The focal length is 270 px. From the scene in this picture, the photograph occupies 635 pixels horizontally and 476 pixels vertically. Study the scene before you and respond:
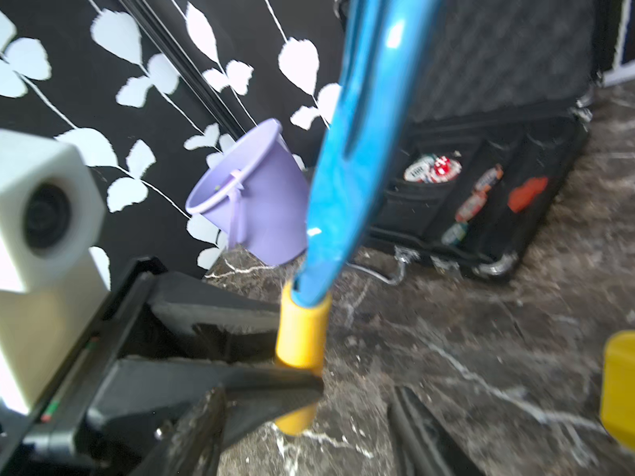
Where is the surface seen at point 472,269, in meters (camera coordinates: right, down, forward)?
(0.146, 0.028, 0.260)

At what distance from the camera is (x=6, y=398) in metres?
0.085

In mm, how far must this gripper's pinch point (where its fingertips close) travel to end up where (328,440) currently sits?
219

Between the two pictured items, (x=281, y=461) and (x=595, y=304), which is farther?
(x=281, y=461)

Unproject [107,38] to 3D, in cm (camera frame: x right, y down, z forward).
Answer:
(-47.1, -41.7, 58.2)

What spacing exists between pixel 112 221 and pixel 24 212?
0.658 meters

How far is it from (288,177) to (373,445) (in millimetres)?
343

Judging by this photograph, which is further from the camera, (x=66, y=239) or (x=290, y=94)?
(x=290, y=94)

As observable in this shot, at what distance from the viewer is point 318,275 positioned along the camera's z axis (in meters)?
0.082

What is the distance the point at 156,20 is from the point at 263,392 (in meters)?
0.837

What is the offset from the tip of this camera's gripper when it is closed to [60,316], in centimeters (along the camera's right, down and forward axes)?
(-9.3, -2.5, 0.1)

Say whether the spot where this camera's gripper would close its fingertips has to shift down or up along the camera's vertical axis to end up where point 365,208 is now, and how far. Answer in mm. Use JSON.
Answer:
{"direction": "up", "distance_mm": 60}

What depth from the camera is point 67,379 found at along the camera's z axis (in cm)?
9.5

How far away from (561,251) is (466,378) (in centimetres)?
14.2

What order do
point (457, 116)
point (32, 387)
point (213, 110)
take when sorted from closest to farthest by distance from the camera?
point (32, 387) < point (457, 116) < point (213, 110)

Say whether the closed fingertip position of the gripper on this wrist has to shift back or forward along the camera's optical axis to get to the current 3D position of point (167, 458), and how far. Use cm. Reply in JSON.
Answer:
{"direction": "back", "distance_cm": 3.5}

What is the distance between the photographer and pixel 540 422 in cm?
19.6

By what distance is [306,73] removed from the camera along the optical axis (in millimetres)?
562

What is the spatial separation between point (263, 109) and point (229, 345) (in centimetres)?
66.0

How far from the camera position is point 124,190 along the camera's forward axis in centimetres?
60.2

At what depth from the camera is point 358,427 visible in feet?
0.844

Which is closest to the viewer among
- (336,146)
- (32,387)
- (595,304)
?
(336,146)

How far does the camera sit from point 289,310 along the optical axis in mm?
95

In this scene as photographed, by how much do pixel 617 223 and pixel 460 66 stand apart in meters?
0.243

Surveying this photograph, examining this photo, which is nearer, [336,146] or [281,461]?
[336,146]

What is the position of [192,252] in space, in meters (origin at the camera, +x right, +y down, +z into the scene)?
(-0.342, 0.038, 0.709)

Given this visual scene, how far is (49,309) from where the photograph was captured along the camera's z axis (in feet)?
0.294
